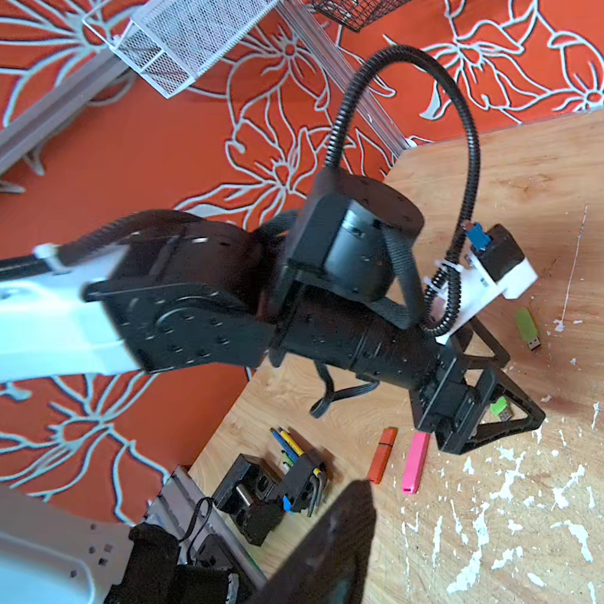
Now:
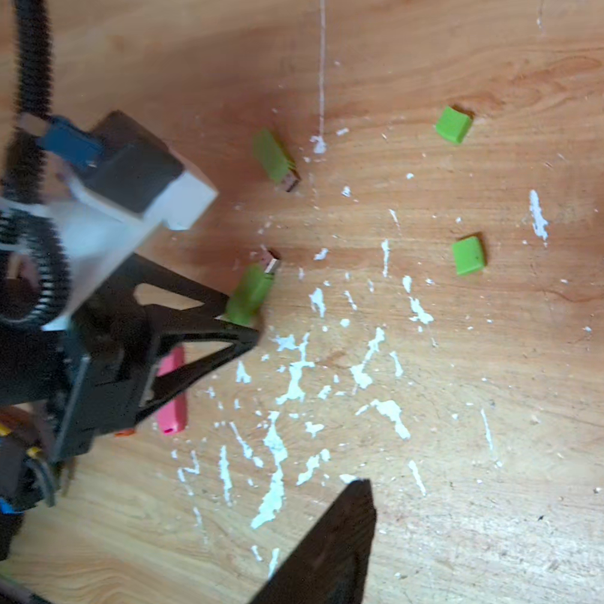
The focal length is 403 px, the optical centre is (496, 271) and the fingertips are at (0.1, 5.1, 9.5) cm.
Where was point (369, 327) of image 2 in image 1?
[574, 462]
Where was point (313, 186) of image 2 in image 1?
[550, 351]
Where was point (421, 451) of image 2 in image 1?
[600, 577]
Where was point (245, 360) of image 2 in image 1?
[473, 457]
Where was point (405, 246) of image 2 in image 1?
out of view
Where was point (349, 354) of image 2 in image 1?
[553, 478]
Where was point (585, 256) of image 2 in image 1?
out of view
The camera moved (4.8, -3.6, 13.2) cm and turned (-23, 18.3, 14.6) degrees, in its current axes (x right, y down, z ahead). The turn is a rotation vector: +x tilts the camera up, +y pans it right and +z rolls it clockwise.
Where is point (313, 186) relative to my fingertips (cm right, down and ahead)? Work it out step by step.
In image 1: (550, 351)
Lens distortion: small
Corrected for the turn = (550, 351) rotated by (23, -18.3, -14.6) degrees = (417, 188)
Disparity in x = 417 − 313 = 104 px
Pixels from centre = 417 − 496 = -79 px
Depth = (focal length × move right − pixels from centre × move ahead) / disparity = (403 × 4.8 − (-79) × 13.2) / 104 = (1934.4 − (-1042.8)) / 104 = 2977.2 / 104 = 28.6 cm
Right of the camera ≈ -12.9 cm
Down from the camera ≈ -5.6 cm
From the fingertips = (right, down, depth) − fingertips = (-12.9, -5.6, 28.6) − (0.1, 5.1, 9.5) = (-13.0, -10.7, 19.1) cm
Between the fingers? no
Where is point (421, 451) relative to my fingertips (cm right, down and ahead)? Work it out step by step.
In image 1: (600, 577)
Lens distortion: small, but non-square pixels can throw off triangulation
Depth by eye ≈ 23.7 cm
Right of the camera ≈ -4.4 cm
Down from the camera ≈ 9.9 cm
From the fingertips = (right, down, depth) − fingertips = (-4.4, 9.9, 23.7) − (0.1, 5.1, 9.5) = (-4.5, 4.8, 14.2) cm
Between the fingers? no
